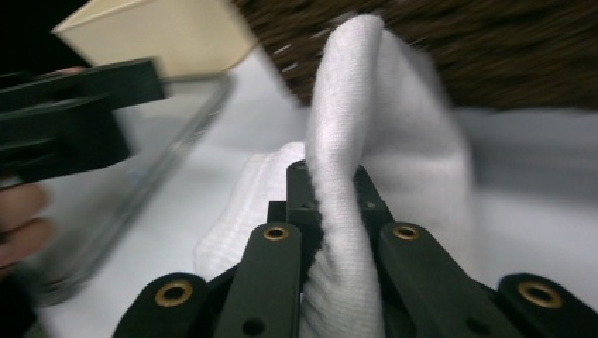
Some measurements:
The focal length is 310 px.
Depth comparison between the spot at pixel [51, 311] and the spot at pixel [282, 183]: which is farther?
the spot at pixel [51, 311]
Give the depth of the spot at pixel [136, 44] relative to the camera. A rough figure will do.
12 in
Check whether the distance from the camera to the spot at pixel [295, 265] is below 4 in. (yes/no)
yes
